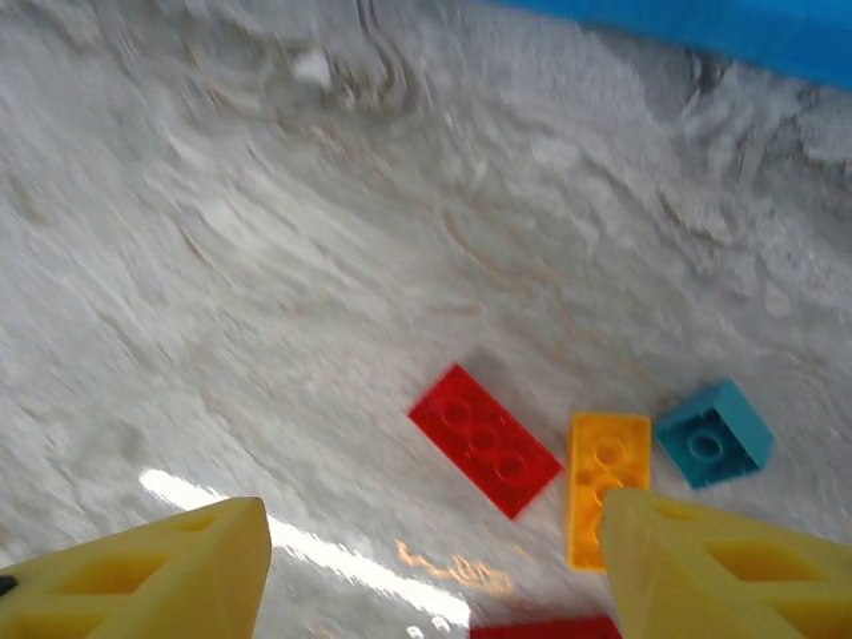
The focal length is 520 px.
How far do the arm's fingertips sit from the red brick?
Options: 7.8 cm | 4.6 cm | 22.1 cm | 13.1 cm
13.1 cm
